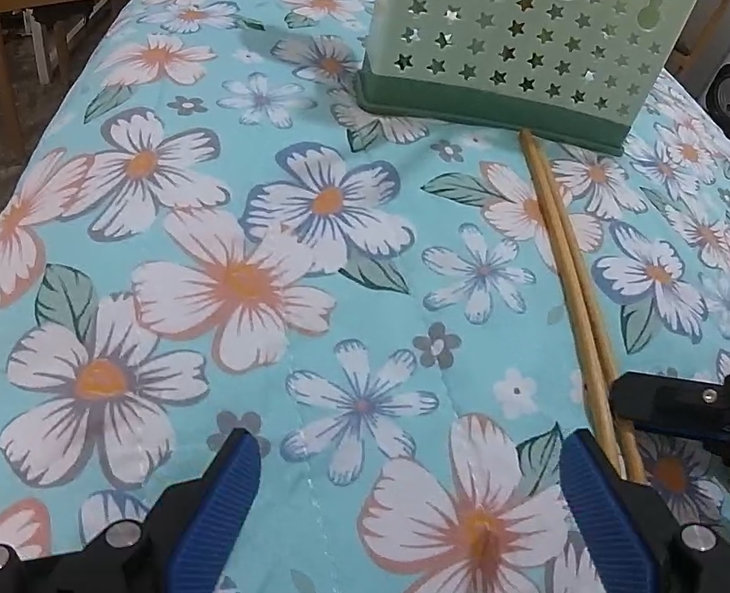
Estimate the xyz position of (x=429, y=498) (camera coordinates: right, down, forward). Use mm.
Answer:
(19, 61, 138)

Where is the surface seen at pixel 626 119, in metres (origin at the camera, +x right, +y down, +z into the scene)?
(0.171, -0.121, 0.276)

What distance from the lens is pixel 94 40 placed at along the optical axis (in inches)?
45.61

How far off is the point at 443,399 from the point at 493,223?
0.304 ft

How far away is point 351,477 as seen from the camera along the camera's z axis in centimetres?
13.8

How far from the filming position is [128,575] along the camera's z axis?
0.066 meters

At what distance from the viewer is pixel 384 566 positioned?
123 millimetres

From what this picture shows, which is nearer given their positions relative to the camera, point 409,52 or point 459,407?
point 459,407

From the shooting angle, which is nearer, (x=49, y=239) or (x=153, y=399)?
(x=153, y=399)

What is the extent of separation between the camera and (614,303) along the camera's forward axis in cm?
20.1

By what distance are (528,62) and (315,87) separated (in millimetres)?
121

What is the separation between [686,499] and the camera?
0.487 ft

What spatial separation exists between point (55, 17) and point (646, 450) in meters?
0.995

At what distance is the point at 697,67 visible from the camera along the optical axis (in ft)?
5.719

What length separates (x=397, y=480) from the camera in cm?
14.0

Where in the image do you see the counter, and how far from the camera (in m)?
(246,291), 0.166 m

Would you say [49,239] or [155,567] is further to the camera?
[49,239]

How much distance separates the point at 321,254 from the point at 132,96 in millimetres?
130
